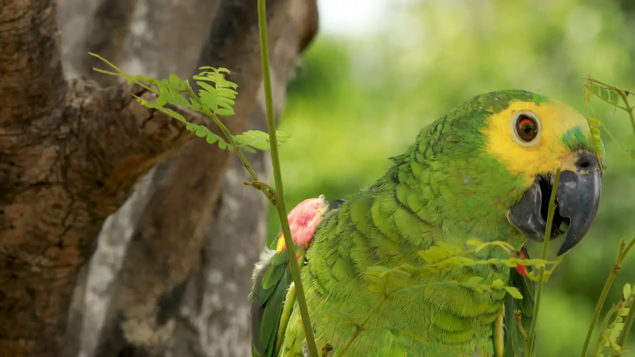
Operator: Give the depth of the thin green stem @ [603, 299] relative to the camera. Report lengths in millimeters.
Robot: ~375 mm.
